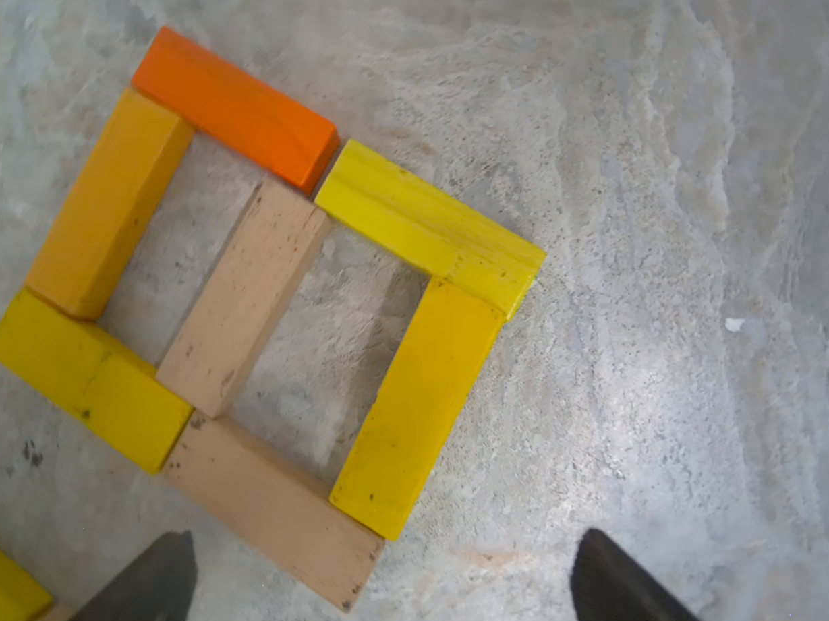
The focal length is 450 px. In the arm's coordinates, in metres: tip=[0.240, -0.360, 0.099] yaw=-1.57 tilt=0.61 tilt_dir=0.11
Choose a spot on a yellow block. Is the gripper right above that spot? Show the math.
Yellow block: at (452, 329)
Going straight down, the gripper lands at: (397, 464)
Error right in the picture ≈ 0.021 m
Error up in the picture ≈ 0.045 m
Picture right, in the arm's axes = (cos(yaw), sin(yaw)) = (cos(-1.57), sin(-1.57)) = (0.001, -1.000)
Picture up, in the arm's axes = (-sin(yaw), cos(yaw)) = (1.000, 0.001)
Move = error right × picture right + error up × picture up = 0.021 × (0.001, -1.000) + 0.045 × (1.000, 0.001) = (0.045, -0.021) m
Target = tip + move = (0.240, -0.360) + (0.045, -0.021) = (0.285, -0.381) m
Length of the move = √(0.045² + (-0.021)²) = 0.050 m
Lined up (within 0.02 m)? 0.050 ≥ 0.02, so no
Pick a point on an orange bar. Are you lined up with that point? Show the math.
Orange bar: at (264, 124)
Going straight down, the gripper lands at: (397, 464)
Error right in the picture ≈ -0.053 m
Error up in the picture ≈ 0.124 m
Picture right, in the arm's axes = (cos(yaw), sin(yaw)) = (cos(-1.57), sin(-1.57)) = (0.001, -1.000)
Picture up, in the arm's axes = (-sin(yaw), cos(yaw)) = (1.000, 0.001)
Move = error right × picture right + error up × picture up = -0.053 × (0.001, -1.000) + 0.124 × (1.000, 0.001) = (0.124, 0.053) m
Target = tip + move = (0.240, -0.360) + (0.124, 0.053) = (0.364, -0.307) m
Length of the move = √(0.124² + 0.053²) = 0.135 m
Lined up (within 0.02 m)? 0.135 ≥ 0.02, so no
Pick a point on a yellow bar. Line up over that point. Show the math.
Yellow bar: at (57, 351)
Going straight down, the gripper lands at: (397, 464)
Error right in the picture ≈ -0.138 m
Error up in the picture ≈ 0.039 m
Picture right, in the arm's axes = (cos(yaw), sin(yaw)) = (cos(-1.57), sin(-1.57)) = (0.001, -1.000)
Picture up, in the arm's axes = (-sin(yaw), cos(yaw)) = (1.000, 0.001)
Move = error right × picture right + error up × picture up = -0.138 × (0.001, -1.000) + 0.039 × (1.000, 0.001) = (0.039, 0.138) m
Target = tip + move = (0.240, -0.360) + (0.039, 0.138) = (0.279, -0.222) m
Length of the move = √(0.039² + 0.138²) = 0.143 m
Lined up before the move (within 0.02 m)? 0.143 ≥ 0.02, so no
